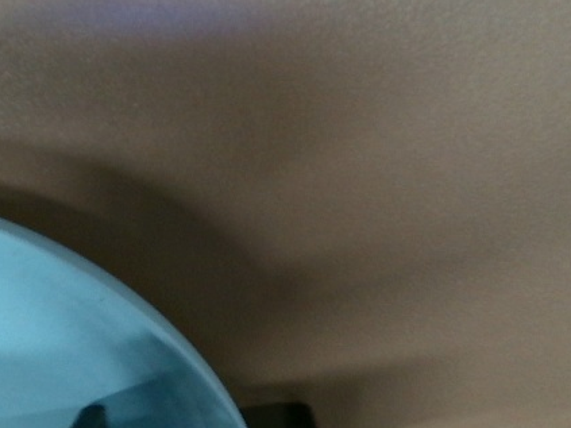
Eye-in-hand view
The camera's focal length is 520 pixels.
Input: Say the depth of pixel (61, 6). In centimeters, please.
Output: Roughly 10.9 centimeters from the viewpoint.
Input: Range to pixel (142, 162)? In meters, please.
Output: 0.123 meters, roughly.
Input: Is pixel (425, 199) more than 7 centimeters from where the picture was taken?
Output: yes
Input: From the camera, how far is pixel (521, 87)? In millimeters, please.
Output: Roughly 122 millimeters from the viewpoint.
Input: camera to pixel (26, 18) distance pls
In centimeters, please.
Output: 10.9 centimeters.
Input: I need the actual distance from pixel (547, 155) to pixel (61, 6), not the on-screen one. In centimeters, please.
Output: They're about 11.5 centimeters apart.
